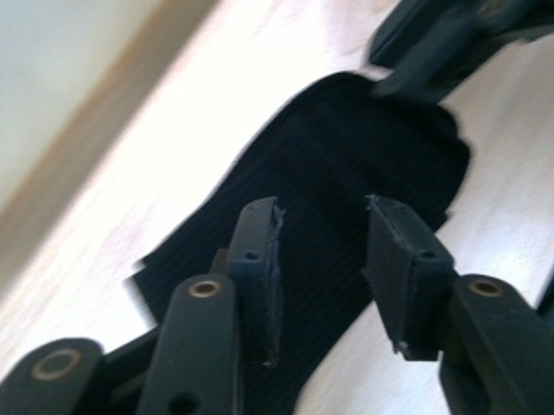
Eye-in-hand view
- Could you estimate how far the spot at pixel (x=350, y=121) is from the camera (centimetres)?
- About 16.6 centimetres
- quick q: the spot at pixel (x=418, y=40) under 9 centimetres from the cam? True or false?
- False
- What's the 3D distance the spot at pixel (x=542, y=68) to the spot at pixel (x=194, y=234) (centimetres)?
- About 18.5 centimetres
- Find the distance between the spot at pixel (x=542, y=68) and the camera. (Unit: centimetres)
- About 18.1 centimetres
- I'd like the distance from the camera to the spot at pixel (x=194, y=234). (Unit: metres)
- About 0.159 metres
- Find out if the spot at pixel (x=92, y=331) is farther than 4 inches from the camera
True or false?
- True
